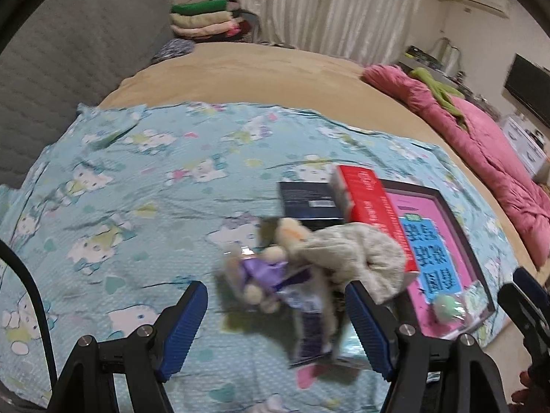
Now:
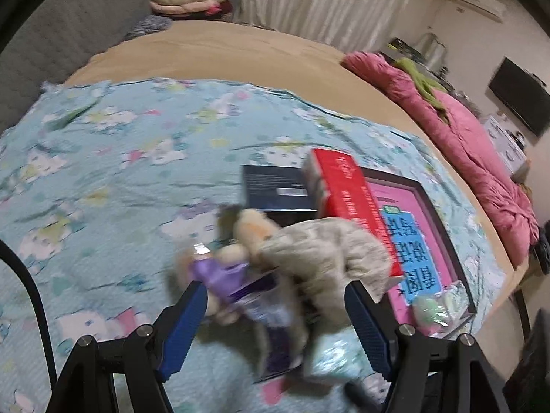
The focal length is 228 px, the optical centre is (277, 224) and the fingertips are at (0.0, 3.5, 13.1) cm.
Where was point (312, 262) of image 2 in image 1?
[339, 255]
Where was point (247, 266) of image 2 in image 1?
[286, 263]
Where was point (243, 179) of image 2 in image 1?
[279, 194]
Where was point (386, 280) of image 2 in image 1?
[402, 273]
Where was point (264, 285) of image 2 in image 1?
[300, 278]
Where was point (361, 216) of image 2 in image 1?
[381, 222]
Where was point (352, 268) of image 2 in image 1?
[373, 263]
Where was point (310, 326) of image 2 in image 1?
[339, 313]
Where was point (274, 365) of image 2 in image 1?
[307, 350]
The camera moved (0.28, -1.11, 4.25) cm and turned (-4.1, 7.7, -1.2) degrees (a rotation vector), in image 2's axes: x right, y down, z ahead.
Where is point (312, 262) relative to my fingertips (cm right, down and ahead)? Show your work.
Same point in image 1: (339, 255)
Lens distortion: small
With the camera's turn undone = (339, 255) rotated by (4.1, -7.7, 1.2) degrees = (306, 239)
Shift in y = 239 − 262 = -23 px
Pixels from centre = 239 − 224 = 15 px
Depth = (focal length × move down − pixels from centre × move ahead) ÷ shift = (228 × (-1.11) − 15 × 4.25) ÷ (-23) = (-253.08 − 63.75) ÷ (-23) = -316.83 ÷ (-23) = 13.8 cm
Right of the camera = (x − centre x) × depth ÷ focal length = (312 − 277) × 13.8 ÷ 228 = 2.1 cm
Down from the camera = (y − centre y) × depth ÷ focal length = (262 − 224) × 13.8 ÷ 228 = 2.3 cm
Offset = (right, down, depth) − fingertips = (2.1, 2.3, 13.8) − (0.0, 3.5, 13.1) = (2.1, -1.2, 0.7) cm
Between the fingers? maybe
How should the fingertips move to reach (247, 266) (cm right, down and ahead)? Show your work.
Same point in image 1: (286, 263)
Lens distortion: small
With the camera's turn undone = (286, 263) rotated by (4.1, -7.7, 1.2) degrees = (255, 246)
Shift in y = 246 − 266 = -20 px
Pixels from centre = 246 − 224 = 22 px
Depth = (focal length × move down − pixels from centre × move ahead) ÷ shift = (228 × (-1.11) − 22 × 4.25) ÷ (-20) = (-253.08 − 93.5) ÷ (-20) = -346.58 ÷ (-20) = 17.3 cm
Right of the camera = (x − centre x) × depth ÷ focal length = (247 − 277) × 17.3 ÷ 228 = -2.3 cm
Down from the camera = (y − centre y) × depth ÷ focal length = (266 − 224) × 17.3 ÷ 228 = 3.2 cm
Offset = (right, down, depth) − fingertips = (-2.3, 3.2, 17.3) − (0.0, 3.5, 13.1) = (-2.3, -0.3, 4.2) cm
Between the fingers? no
